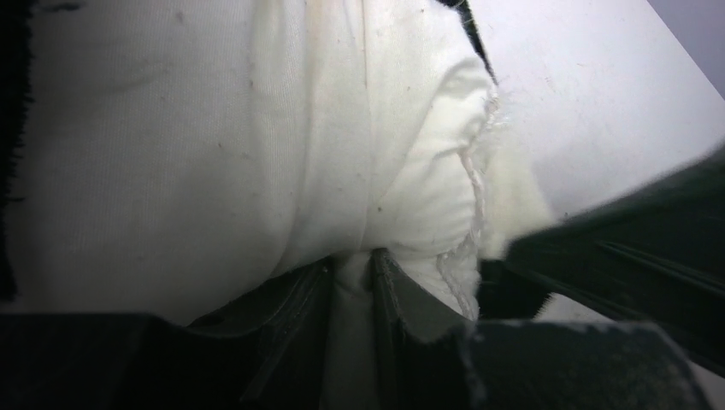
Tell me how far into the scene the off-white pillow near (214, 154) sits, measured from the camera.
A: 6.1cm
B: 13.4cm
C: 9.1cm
C: 9.1cm
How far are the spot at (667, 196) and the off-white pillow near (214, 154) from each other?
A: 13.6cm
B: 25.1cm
A: 13.6cm
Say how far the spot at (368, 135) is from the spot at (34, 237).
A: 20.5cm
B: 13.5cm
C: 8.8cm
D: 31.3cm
C: 8.8cm
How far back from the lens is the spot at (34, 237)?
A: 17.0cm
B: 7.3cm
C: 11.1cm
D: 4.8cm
B: 7.3cm
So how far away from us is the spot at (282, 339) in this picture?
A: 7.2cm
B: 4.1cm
A: 7.2cm
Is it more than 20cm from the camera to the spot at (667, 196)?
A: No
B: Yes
A: No
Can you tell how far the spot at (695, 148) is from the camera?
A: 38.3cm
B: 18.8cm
A: 38.3cm
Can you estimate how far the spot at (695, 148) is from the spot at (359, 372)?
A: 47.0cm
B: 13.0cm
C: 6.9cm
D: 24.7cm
A: 47.0cm
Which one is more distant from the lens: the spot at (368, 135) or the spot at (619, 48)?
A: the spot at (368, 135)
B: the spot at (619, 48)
B: the spot at (619, 48)
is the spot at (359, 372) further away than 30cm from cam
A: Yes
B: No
B: No
